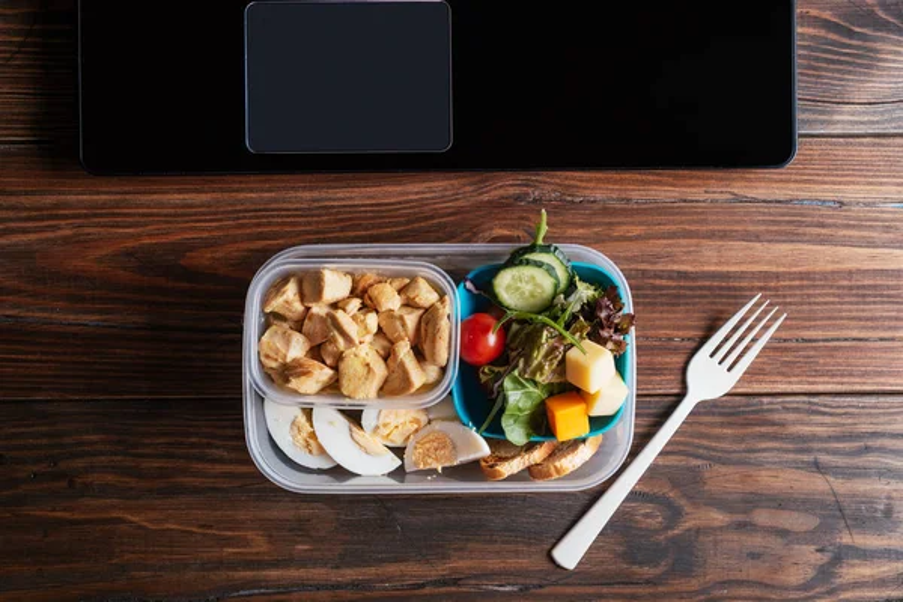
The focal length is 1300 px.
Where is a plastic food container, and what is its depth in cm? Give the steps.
Location: (449, 476)
Endpoints: (244, 395), (635, 383)
Apparent span = √((635 − 244)² + (395 − 383)²) = 391 px
Actual span ≈ 19.7 cm
Depth = focal length × actual span ÷ apparent span = 1300 × 19.7 ÷ 391 = 65.5 cm
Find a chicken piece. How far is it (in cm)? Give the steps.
Location: (437, 333)
Endpoints: (434, 363), (443, 297)
Apparent span = √((443 − 434)² + (363 − 297)²) = 67 px
Actual span ≈ 3.2 cm
Depth = focal length × actual span ÷ apparent span = 1300 × 3.2 ÷ 67 = 62.1 cm
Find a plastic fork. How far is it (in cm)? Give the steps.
Location: (700, 389)
Endpoints: (559, 563), (766, 301)
Apparent span = √((766 − 559)² + (563 − 301)²) = 334 px
Actual span ≈ 17.3 cm
Depth = focal length × actual span ÷ apparent span = 1300 × 17.3 ÷ 334 = 67.3 cm
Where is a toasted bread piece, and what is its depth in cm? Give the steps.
Location: (513, 458)
Endpoints: (480, 467), (557, 444)
Apparent span = √((557 − 480)² + (467 − 444)²) = 80 px
Actual span ≈ 4.0 cm
Depth = focal length × actual span ÷ apparent span = 1300 × 4.0 ÷ 80 = 65.0 cm
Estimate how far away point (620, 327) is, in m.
0.64
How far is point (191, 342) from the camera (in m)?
0.67
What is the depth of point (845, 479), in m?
0.68
